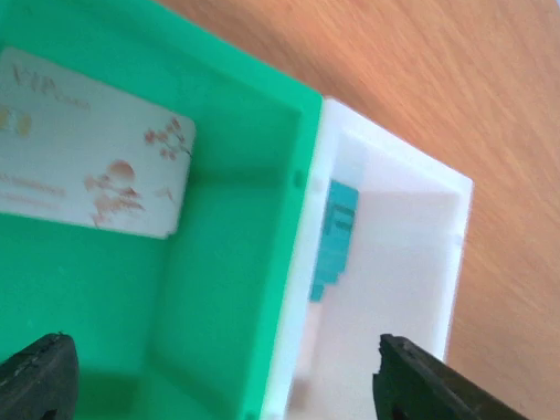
Would the hand remain short of the white bin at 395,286 following a 77 millimetres forward move along its axis? Return a boolean.
True
Relative to the gripper, how far over to the left or right is the white card at 69,148 (millimeters)?
left: 63
in my own camera frame should I move up or down so I'm pointing straight at the white card at 69,148
up
I'm aiming for the white bin: left or right from here?
right
Please report the distance between the lens and the white card at 69,148. In millimeters, please. Leave out the unit.
173
